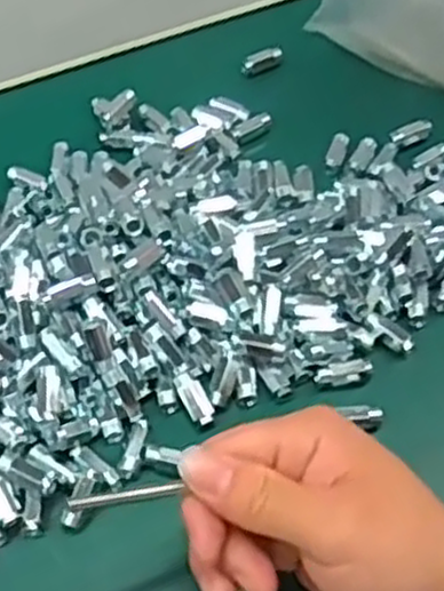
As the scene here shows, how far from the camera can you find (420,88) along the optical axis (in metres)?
0.56

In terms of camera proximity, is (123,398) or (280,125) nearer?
(123,398)

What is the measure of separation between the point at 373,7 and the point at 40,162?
0.750 feet

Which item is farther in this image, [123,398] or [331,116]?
[331,116]

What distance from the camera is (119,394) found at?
1.346 ft

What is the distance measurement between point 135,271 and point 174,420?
77mm

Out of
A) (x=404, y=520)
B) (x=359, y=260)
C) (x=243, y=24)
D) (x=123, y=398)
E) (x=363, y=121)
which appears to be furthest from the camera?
(x=243, y=24)

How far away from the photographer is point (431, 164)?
507 millimetres

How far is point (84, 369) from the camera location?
407 millimetres

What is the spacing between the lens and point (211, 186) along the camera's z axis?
483 millimetres

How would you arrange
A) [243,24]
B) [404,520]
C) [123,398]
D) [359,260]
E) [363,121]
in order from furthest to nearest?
[243,24] > [363,121] > [359,260] > [123,398] > [404,520]

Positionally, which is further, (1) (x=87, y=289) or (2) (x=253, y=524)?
(1) (x=87, y=289)

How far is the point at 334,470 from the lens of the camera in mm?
319

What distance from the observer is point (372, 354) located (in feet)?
1.44

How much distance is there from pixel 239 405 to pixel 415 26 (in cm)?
27.3

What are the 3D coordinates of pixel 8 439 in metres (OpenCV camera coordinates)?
(-0.100, 0.067, 0.390)

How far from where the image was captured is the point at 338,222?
477 millimetres

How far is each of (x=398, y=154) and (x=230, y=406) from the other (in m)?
0.20

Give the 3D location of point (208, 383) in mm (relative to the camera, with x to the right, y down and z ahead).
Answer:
(-7, 44, 424)

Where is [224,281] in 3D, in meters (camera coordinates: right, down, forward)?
(0.001, -0.007, 0.433)

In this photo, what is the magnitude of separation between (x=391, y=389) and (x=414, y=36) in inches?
9.49

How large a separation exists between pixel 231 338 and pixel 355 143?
0.17 m

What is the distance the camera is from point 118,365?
41.4cm
